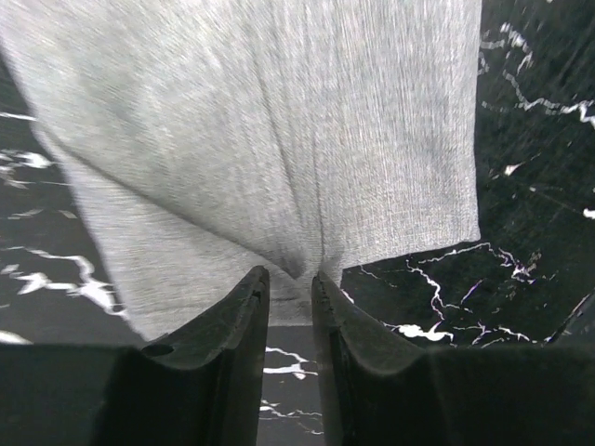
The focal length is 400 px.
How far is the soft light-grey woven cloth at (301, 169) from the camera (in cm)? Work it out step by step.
Actual size ≈ 16.8 cm
Edges: (65, 169), (473, 169)
Size in pixels = 473 - 65 = 408 px
Depth = focal length * actual size / size in pixels = 400 * 16.8 / 408 = 16.5 cm
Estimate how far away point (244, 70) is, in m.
0.142
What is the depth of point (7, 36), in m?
0.128
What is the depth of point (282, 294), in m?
0.195
